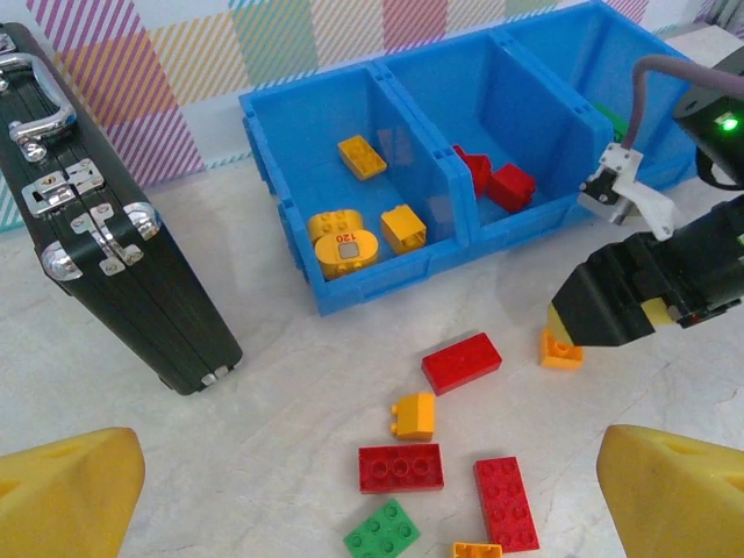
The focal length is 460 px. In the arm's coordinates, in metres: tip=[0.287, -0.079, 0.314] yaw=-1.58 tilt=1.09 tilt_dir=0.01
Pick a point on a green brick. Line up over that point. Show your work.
Green brick: pixel (388, 531)
Going straight down, the gripper lands: below the image
Error right in the image ≈ 0.004 m
Error up in the image ≈ 0.023 m
Image right, in the arm's axes = (cos(yaw), sin(yaw)) = (cos(-1.58), sin(-1.58)) = (-0.009, -1.000)
Image up, in the arm's axes = (-sin(yaw), cos(yaw)) = (1.000, -0.009)
Move = error right × image right + error up × image up = 0.004 × (-0.009, -1.000) + 0.023 × (1.000, -0.009) = (0.023, -0.004) m
New position = tip + move = (0.287, -0.079) + (0.023, -0.004) = (0.310, -0.083) m
Length of the move = √(0.023² + (-0.004)²) = 0.023 m
Lined up to begin with (within 0.02 m)? 0.023 ≥ 0.02, so no
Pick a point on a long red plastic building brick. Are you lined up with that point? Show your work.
Long red plastic building brick: pixel (505, 505)
Going straight down, the gripper lands: below the image
Error right in the image ≈ 0.091 m
Error up in the image ≈ 0.039 m
Image right, in the arm's axes = (cos(yaw), sin(yaw)) = (cos(-1.58), sin(-1.58)) = (-0.009, -1.000)
Image up, in the arm's axes = (-sin(yaw), cos(yaw)) = (1.000, -0.009)
Move = error right × image right + error up × image up = 0.091 × (-0.009, -1.000) + 0.039 × (1.000, -0.009) = (0.038, -0.091) m
New position = tip + move = (0.287, -0.079) + (0.038, -0.091) = (0.325, -0.170) m
Length of the move = √(0.038² + (-0.091)²) = 0.099 m
Lined up (within 0.02 m)? 0.099 ≥ 0.02, so no
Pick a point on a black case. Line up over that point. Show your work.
Black case: pixel (105, 244)
Going straight down, the gripper lands: below the image
Error right in the image ≈ -0.143 m
Error up in the image ≈ 0.136 m
Image right, in the arm's axes = (cos(yaw), sin(yaw)) = (cos(-1.58), sin(-1.58)) = (-0.009, -1.000)
Image up, in the arm's axes = (-sin(yaw), cos(yaw)) = (1.000, -0.009)
Move = error right × image right + error up × image up = -0.143 × (-0.009, -1.000) + 0.136 × (1.000, -0.009) = (0.137, 0.142) m
New position = tip + move = (0.287, -0.079) + (0.137, 0.142) = (0.424, 0.063) m
Length of the move = √(0.137² + 0.142²) = 0.197 m
Lined up to begin with (within 0.02 m)? 0.197 ≥ 0.02, so no
